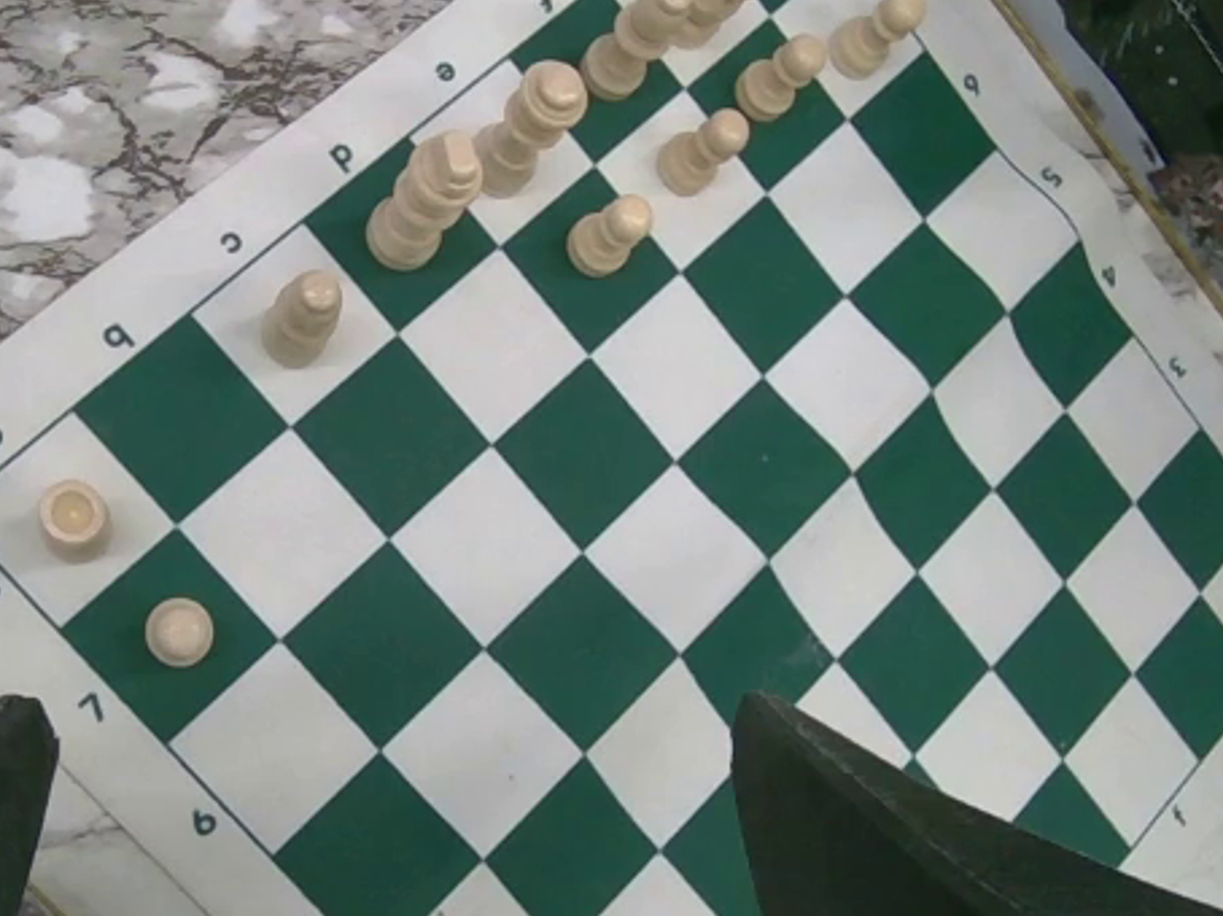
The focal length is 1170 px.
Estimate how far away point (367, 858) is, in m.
0.287
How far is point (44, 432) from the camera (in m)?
0.274
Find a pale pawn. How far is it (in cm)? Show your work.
Position in the image: (707, 144)
Endpoints: (665, 185), (737, 113)
Span in the image = √((737 - 665)² + (185 - 113)²) = 102 px
Actual span ≈ 2.8 cm
Depth = focal length × actual span / span in the image = 1170 × 2.8 / 102 = 32.1 cm
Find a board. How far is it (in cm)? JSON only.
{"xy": [841, 464], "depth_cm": 32.9}
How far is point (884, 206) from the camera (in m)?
0.339
